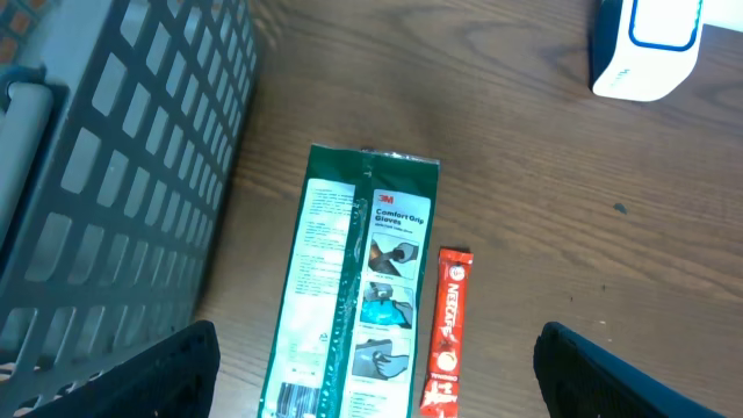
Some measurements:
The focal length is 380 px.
Question: Comparing the gripper with the small orange-edged packet, is the gripper the one farther to the right? (yes/no)
Answer: no

Question: Seen in this image, does the long green glove package lie left or right of the gripper?
Answer: left

